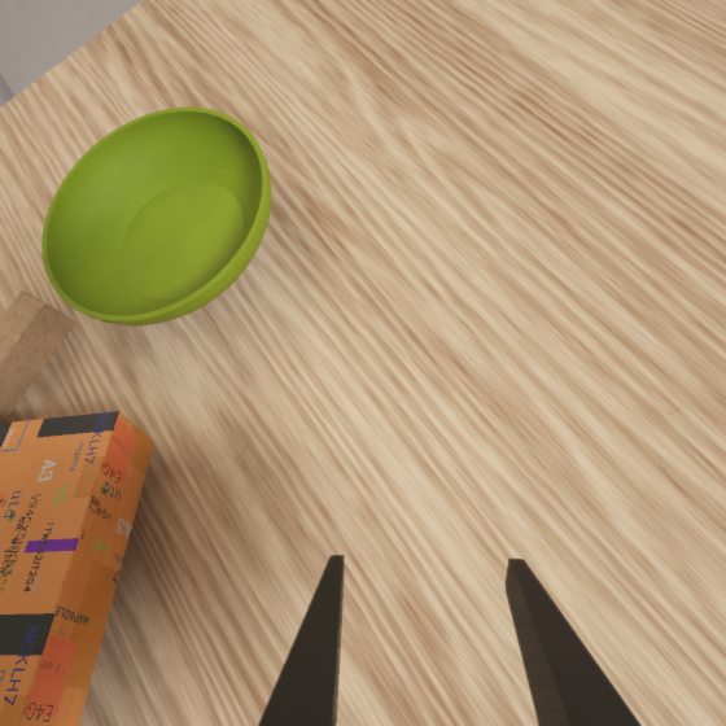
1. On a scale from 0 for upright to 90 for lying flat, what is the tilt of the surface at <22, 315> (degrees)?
89°
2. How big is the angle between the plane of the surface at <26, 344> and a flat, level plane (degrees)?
90°
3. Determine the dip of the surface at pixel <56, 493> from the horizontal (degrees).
15°
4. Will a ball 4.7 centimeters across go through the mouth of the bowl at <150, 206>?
yes
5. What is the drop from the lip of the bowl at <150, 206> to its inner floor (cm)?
2.2 centimeters
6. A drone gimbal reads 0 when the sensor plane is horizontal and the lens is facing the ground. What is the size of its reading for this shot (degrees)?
24°
